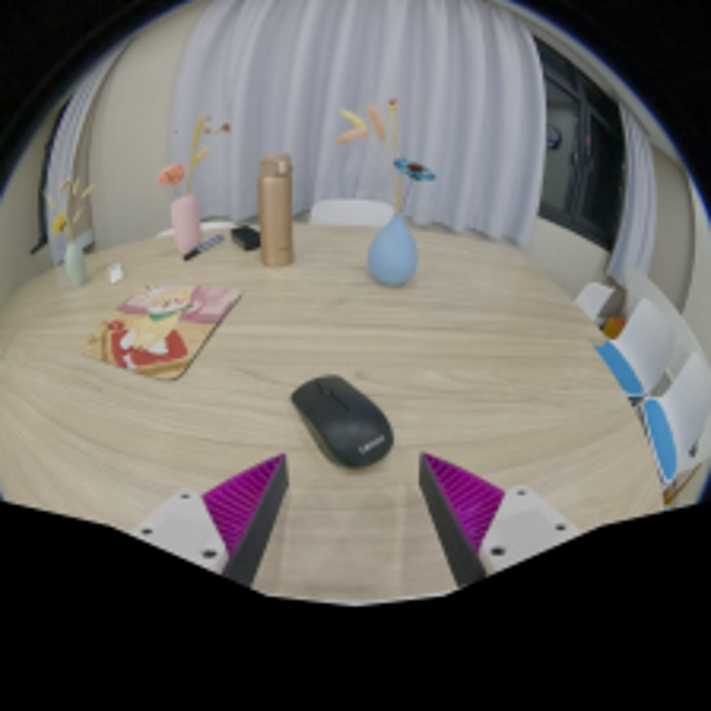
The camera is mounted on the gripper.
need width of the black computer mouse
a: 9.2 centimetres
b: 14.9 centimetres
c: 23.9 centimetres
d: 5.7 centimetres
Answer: d
